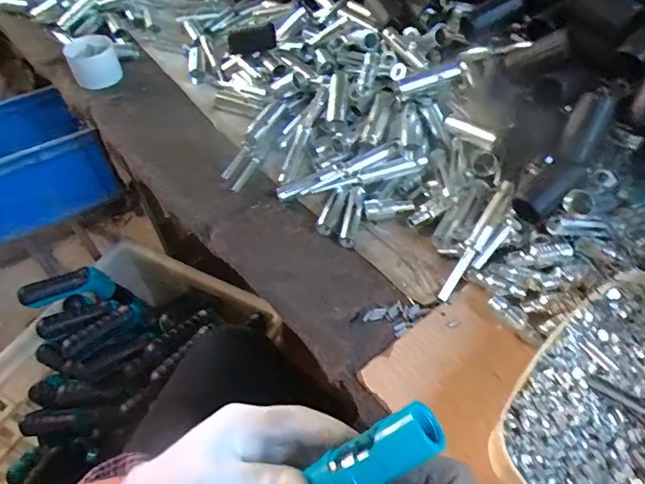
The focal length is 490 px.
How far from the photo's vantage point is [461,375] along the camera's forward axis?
16.45 inches

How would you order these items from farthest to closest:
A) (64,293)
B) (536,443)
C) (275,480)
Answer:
(64,293), (536,443), (275,480)

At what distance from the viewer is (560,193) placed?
43.1 cm

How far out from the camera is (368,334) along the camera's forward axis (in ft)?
1.440

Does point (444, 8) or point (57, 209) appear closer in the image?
point (444, 8)

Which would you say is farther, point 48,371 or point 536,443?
point 48,371

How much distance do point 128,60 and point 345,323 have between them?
537 mm

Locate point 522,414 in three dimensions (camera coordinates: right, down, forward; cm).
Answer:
(13.7, 11.8, 33.5)

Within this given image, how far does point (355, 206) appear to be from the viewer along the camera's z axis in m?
0.529

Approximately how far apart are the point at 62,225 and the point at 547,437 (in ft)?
3.906

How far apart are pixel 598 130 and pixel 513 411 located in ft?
0.849

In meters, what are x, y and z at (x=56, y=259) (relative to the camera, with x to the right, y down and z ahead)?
(-0.679, 0.045, 1.251)

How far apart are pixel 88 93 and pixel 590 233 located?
65.8cm

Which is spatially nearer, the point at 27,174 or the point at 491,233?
the point at 491,233

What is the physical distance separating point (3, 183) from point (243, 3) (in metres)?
0.484

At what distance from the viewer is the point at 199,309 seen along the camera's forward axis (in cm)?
72.8

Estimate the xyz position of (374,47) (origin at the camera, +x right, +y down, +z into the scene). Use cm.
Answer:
(6.5, -24.1, 60.7)

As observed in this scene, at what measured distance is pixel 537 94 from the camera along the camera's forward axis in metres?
0.474

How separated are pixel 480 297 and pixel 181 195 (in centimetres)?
33.9

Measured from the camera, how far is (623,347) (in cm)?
36.7

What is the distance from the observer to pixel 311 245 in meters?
0.511

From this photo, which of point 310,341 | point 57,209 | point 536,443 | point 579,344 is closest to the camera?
point 536,443

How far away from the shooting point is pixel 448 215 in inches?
19.66
